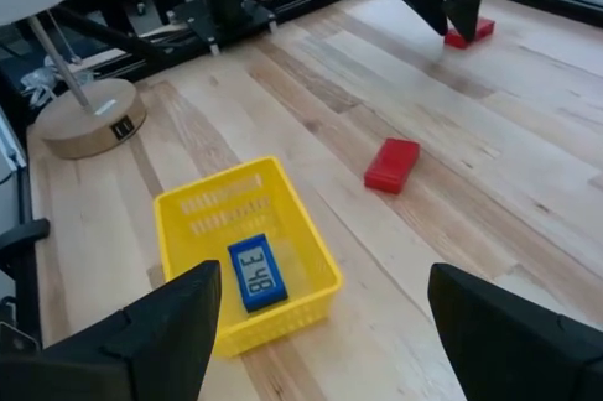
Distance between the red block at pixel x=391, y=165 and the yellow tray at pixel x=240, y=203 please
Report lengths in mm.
149mm

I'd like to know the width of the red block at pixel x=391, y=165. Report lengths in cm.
3cm

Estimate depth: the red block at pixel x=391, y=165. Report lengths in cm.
39cm

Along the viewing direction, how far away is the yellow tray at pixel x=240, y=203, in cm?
37cm

